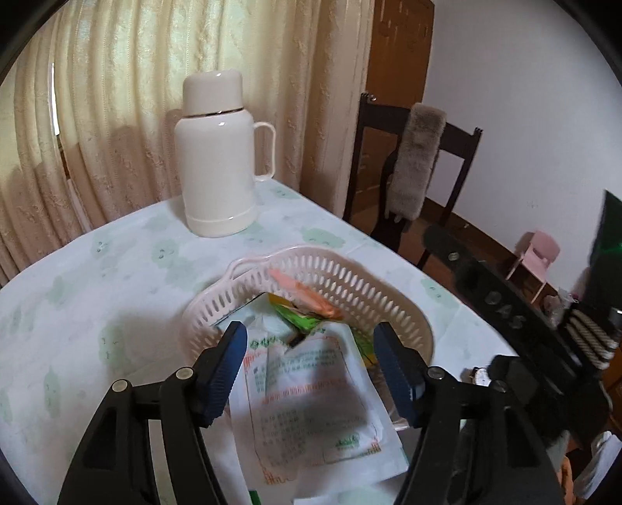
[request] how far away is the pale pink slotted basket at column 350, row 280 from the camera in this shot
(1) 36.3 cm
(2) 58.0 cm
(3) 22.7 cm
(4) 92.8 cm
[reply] 3
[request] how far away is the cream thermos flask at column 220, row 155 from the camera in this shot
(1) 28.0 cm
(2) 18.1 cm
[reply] 1
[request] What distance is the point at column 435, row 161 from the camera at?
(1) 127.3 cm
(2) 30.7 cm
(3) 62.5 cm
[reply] 3
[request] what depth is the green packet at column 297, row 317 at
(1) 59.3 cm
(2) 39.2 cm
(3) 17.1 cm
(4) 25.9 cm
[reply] 3
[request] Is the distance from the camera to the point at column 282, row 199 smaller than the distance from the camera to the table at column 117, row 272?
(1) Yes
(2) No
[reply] 2
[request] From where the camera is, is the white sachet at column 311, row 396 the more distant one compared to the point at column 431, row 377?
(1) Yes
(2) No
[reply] 1
